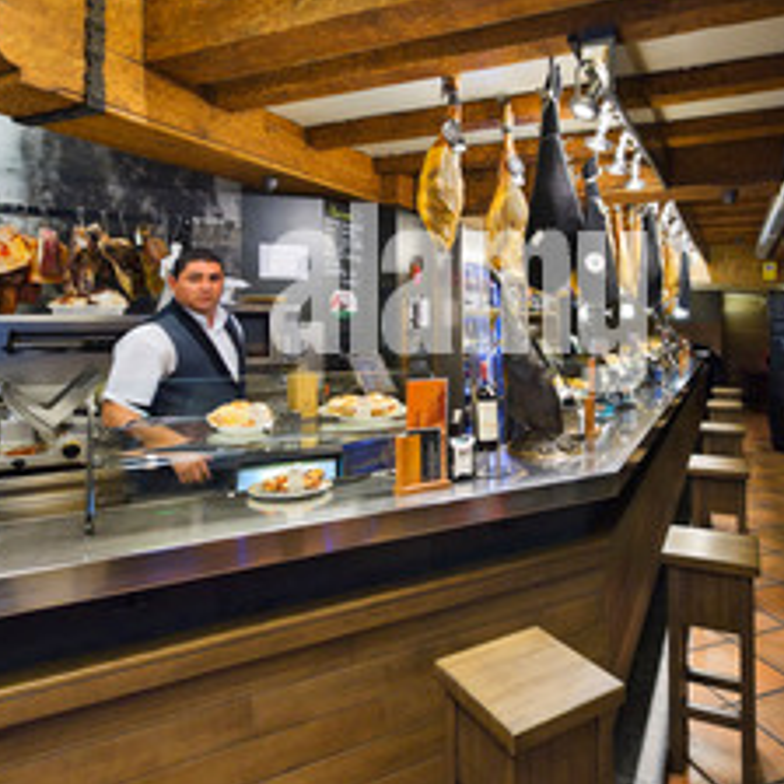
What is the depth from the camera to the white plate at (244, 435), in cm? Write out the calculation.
Edges: (210, 435), (271, 435)
Real size across the line of sight ≈ 20.2 cm
Size in pixels = 271 - 210 = 61 px
Focal length ≈ 640 px
Distance from the camera = focal length * real size / size in pixels = 640 * 20.2 / 61 = 211.9 cm
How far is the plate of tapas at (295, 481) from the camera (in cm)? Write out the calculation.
Edges: (246, 491), (333, 481)
Real size across the line of sight ≈ 29.5 cm
Size in pixels = sqrt((333 - 246)^2 + (491 - 481)^2) = 88 px
Distance from the camera = focal length * real size / size in pixels = 640 * 29.5 / 88 = 214.5 cm
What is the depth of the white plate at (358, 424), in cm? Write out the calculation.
Edges: (324, 427), (404, 422)
Real size across the line of sight ≈ 30.2 cm
Size in pixels = sqrt((404 - 324)^2 + (427 - 422)^2) = 80 px
Distance from the camera = focal length * real size / size in pixels = 640 * 30.2 / 80 = 241.6 cm
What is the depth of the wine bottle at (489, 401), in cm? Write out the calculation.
Edges: (486, 363), (486, 450)
Real size across the line of sight ≈ 35.9 cm
Size in pixels = 450 - 363 = 87 px
Distance from the camera = focal length * real size / size in pixels = 640 * 35.9 / 87 = 264.1 cm
